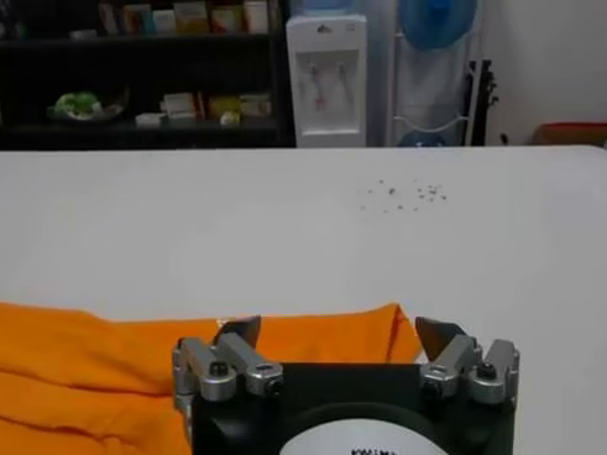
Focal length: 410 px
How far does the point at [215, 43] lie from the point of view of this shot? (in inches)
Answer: 74.5 inches
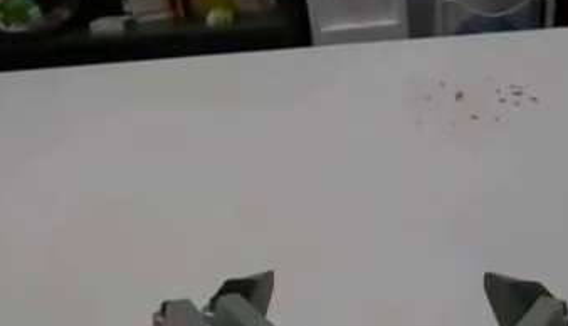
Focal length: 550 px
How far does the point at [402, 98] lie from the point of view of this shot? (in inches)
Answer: 20.8 inches
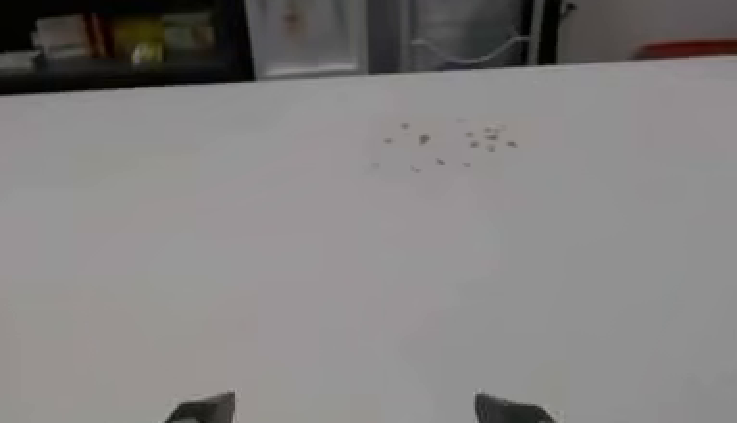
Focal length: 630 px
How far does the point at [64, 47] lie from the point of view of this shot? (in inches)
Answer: 72.0 inches
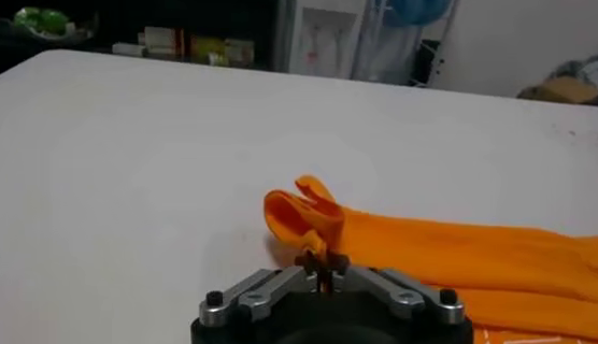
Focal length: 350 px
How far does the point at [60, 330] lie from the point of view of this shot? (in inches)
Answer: 7.6 inches
